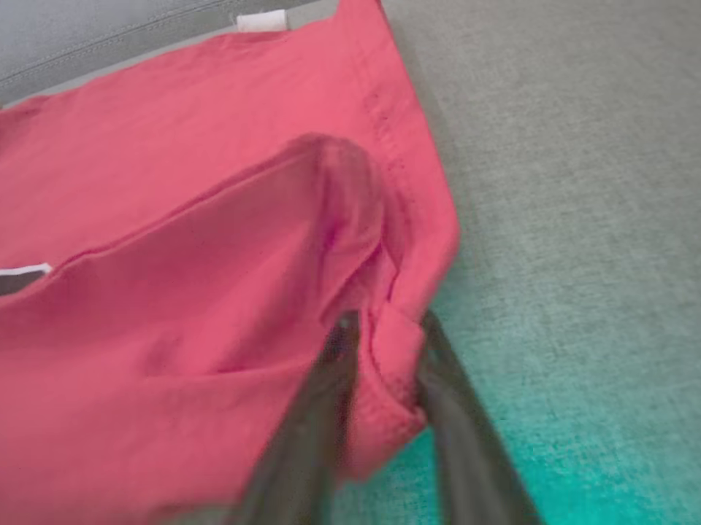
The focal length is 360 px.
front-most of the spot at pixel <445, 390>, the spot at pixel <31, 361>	the spot at pixel <445, 390>
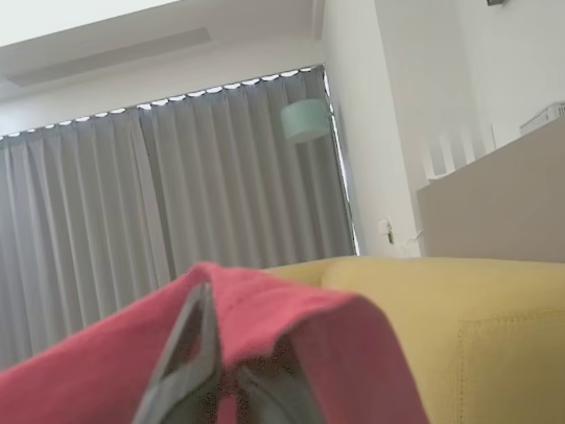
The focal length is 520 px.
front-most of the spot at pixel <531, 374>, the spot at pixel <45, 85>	the spot at pixel <531, 374>
